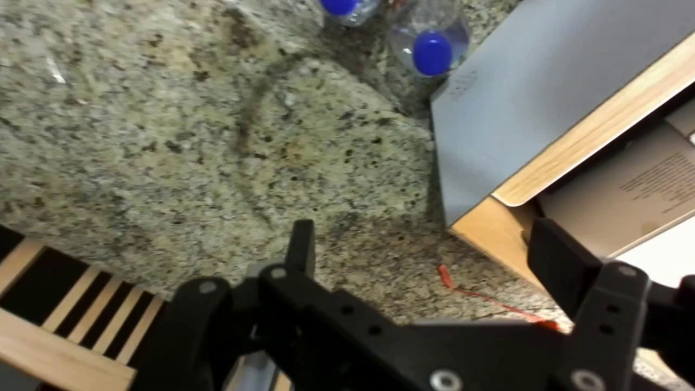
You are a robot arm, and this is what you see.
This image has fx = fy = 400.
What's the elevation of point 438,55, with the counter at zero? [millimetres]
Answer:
Around 62mm.
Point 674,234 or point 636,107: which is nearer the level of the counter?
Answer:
Point 636,107.
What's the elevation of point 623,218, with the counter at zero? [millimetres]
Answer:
Around 74mm.
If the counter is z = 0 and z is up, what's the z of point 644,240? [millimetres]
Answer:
Around 106mm.
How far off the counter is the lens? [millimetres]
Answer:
Around 375mm.
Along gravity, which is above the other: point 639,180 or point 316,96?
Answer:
Point 639,180.
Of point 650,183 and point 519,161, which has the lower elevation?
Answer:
Point 650,183.
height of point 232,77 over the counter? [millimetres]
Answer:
Around 0mm.
